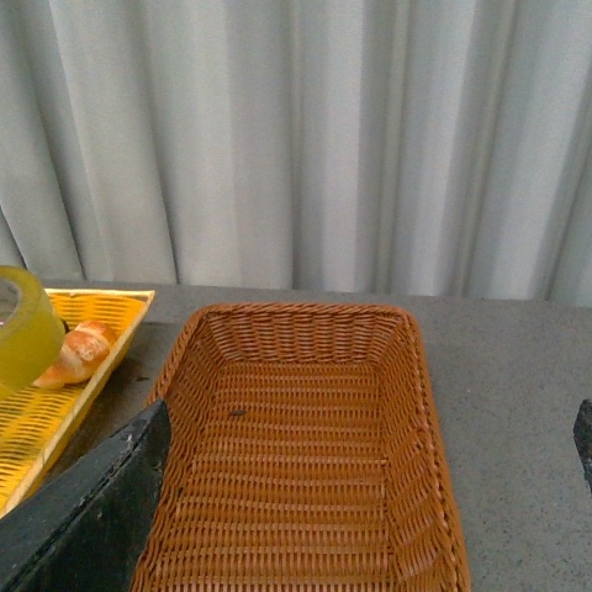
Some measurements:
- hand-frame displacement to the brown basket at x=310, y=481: Left 1.9 cm, down 26.1 cm, forward 20.1 cm.
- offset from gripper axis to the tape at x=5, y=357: Left 23.2 cm, down 13.6 cm.
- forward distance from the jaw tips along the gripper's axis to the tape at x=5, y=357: 20.1 cm.
